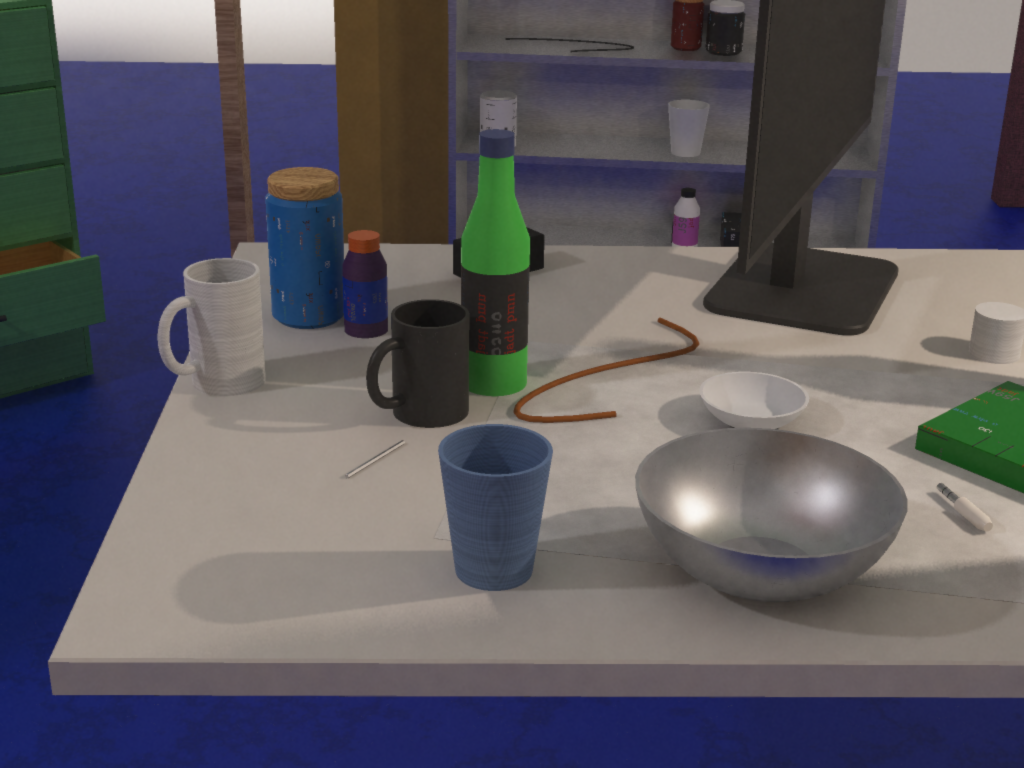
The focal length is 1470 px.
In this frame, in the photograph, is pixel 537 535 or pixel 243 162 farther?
pixel 243 162

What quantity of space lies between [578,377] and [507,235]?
16.5 cm

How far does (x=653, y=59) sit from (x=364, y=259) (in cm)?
158.7

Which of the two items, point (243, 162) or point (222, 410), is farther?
point (243, 162)

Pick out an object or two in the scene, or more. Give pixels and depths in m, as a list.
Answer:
- monitor (792, 159): 1.371 m
- cylinder (997, 333): 1.385 m

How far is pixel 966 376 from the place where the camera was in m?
1.369

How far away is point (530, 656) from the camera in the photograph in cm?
95.3

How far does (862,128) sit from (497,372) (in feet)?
2.143

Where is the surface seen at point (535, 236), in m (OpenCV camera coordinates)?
(0.025, -0.160, 1.590)

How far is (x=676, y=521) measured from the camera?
1.074 meters

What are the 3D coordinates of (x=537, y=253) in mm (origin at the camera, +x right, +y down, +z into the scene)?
(28, -142, 1599)

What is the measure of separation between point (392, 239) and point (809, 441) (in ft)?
7.496

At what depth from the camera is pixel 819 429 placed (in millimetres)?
1261

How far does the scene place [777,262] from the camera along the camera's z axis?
153.8cm

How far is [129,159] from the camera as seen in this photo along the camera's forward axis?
4365 mm

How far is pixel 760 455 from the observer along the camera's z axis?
1.112 metres

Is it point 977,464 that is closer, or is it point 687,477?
point 687,477

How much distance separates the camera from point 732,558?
95.3 centimetres
